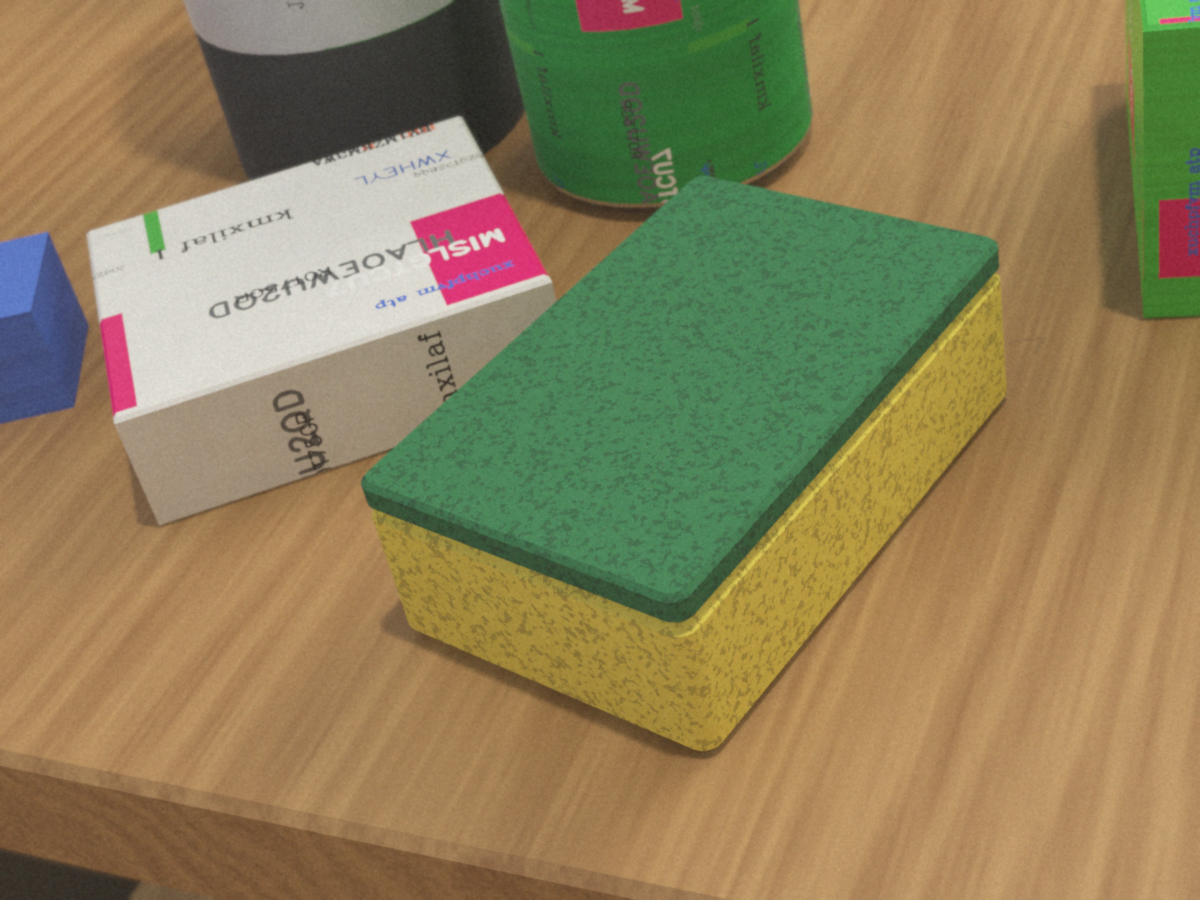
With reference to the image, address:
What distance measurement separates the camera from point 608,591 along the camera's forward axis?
10.80 inches

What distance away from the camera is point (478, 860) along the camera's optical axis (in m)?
0.282

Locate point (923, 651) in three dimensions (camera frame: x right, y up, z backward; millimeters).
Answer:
(52, -32, -297)

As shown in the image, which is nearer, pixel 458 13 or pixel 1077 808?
pixel 1077 808

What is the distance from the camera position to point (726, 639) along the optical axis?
27.9cm

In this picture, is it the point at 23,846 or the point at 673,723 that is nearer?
the point at 673,723

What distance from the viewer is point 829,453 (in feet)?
0.952

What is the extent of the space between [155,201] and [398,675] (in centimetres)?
19.7

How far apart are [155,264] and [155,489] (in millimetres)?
56

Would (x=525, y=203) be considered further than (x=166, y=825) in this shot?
Yes

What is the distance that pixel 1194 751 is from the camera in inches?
10.69

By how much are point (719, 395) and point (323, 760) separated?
0.290ft

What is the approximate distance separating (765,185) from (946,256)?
103mm

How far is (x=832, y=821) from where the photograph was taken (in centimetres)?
27.4

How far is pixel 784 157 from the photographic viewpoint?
16.35 inches

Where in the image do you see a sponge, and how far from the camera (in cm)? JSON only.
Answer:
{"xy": [694, 451], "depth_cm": 29.1}

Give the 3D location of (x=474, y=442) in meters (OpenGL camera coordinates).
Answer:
(-0.021, 0.001, -0.304)

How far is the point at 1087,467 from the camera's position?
1.062ft
